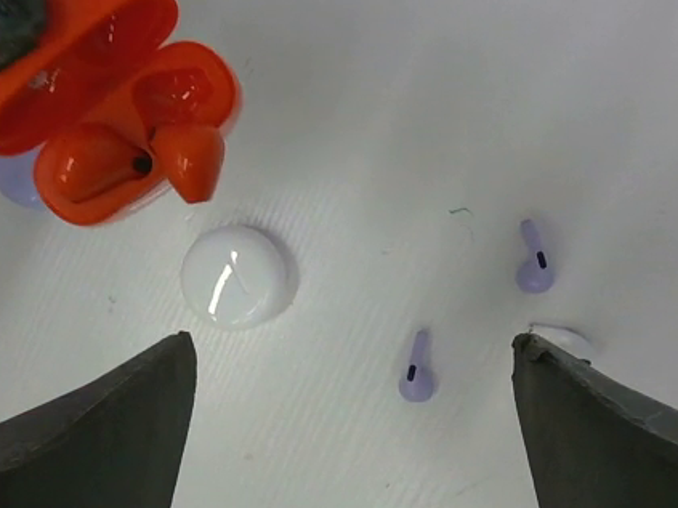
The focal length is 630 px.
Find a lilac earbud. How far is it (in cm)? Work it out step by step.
Pixel: (537, 273)
Opposite edges: (535, 225), (535, 292)
Span in pixels = 292 − 225 = 67 px
True span ≈ 3.1 cm
Distance = focal length × true span ÷ span in pixels = 630 × 3.1 ÷ 67 = 29.1 cm
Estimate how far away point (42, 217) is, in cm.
31.2
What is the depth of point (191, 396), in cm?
14.7
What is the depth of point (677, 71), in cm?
27.4
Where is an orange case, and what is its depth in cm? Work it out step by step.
Pixel: (127, 112)
Opposite edges: (40, 194), (168, 45)
Span in pixels = √((168 − 40)² + (194 − 45)²) = 196 px
True span ≈ 4.0 cm
Distance = focal length × true span ÷ span in pixels = 630 × 4.0 ÷ 196 = 12.9 cm
